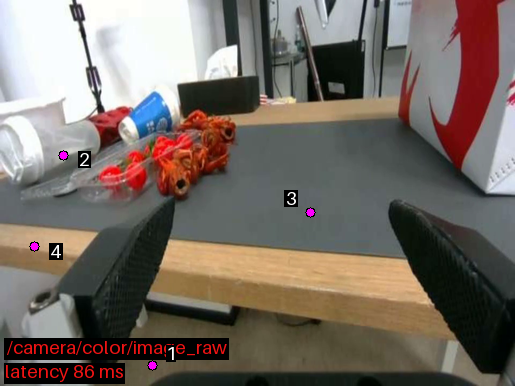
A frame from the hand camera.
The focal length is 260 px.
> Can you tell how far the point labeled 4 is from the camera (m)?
~0.28 m
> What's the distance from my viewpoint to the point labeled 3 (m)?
~0.27 m
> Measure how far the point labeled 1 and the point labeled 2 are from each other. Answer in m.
~0.86 m
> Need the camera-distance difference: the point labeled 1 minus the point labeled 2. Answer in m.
~0.62 m
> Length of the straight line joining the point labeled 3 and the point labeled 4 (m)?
~0.30 m
